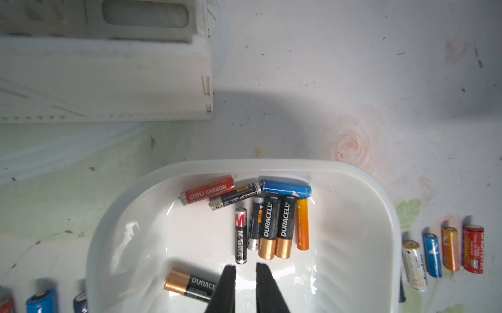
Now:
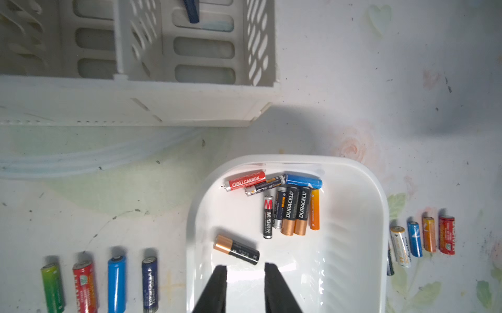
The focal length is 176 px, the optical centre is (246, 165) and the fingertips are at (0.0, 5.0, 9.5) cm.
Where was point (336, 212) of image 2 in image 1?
[330, 228]
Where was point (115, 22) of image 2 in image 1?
out of view
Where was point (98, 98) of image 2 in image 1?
out of view
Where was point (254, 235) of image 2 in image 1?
[223, 259]
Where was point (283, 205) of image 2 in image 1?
[259, 220]
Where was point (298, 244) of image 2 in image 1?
[281, 269]
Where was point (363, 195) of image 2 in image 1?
[364, 209]
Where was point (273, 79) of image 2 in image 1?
[193, 30]
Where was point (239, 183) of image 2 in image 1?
[199, 194]
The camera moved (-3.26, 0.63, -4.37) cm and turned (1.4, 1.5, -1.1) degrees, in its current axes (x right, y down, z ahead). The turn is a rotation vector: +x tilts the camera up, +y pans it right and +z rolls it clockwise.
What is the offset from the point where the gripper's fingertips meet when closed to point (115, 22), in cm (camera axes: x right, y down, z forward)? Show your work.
In image 1: out of view, so can't triangulate
Depth ≈ 8.2 cm
Right of the camera ≈ -6.1 cm
Down from the camera ≈ -6.3 cm
Offset = (right, down, depth) − fingertips = (-6.1, -6.3, 8.2) − (0.0, 5.0, 9.5) = (-6.1, -11.3, -1.3) cm
Would closing now pinch that exact spot? no
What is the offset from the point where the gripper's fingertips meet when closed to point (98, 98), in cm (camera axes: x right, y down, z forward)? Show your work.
In image 1: out of view, so can't triangulate
Depth ≈ 9.5 cm
Right of the camera ≈ -8.0 cm
Down from the camera ≈ -3.4 cm
Offset = (right, down, depth) − fingertips = (-8.0, -3.4, 9.5) − (0.0, 5.0, 9.5) = (-8.0, -8.4, 0.0) cm
Would closing now pinch that exact spot? no
